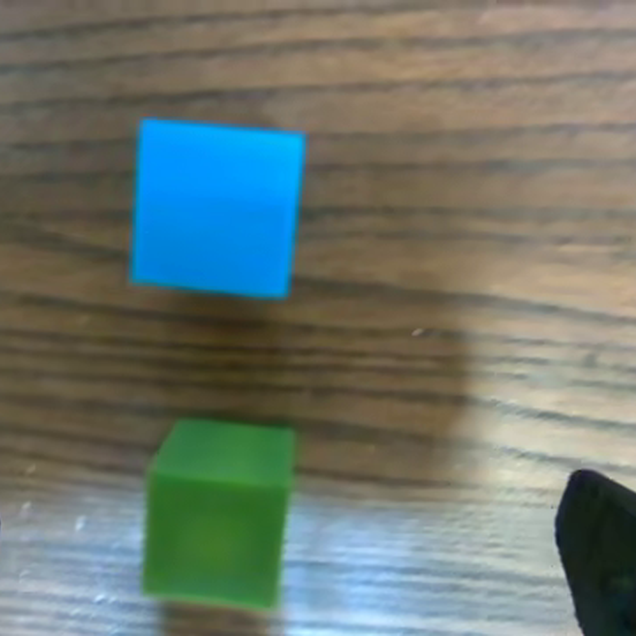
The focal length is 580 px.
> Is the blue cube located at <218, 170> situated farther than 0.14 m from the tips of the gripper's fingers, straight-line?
no
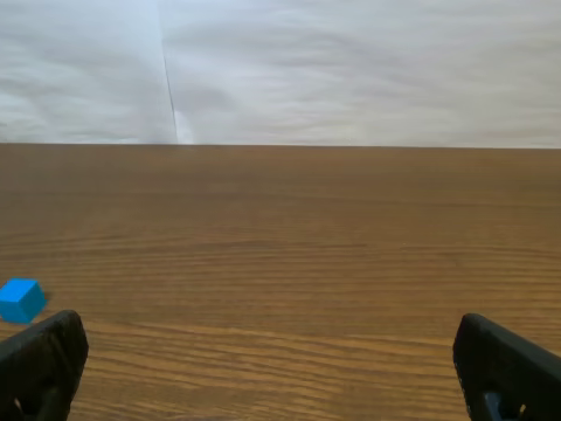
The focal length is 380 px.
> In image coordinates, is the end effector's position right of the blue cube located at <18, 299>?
yes
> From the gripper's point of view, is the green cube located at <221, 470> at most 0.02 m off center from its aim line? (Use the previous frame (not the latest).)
yes
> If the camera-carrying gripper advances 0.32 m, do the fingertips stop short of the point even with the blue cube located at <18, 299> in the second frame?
no
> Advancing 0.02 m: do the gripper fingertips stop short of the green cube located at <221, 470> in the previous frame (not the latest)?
no
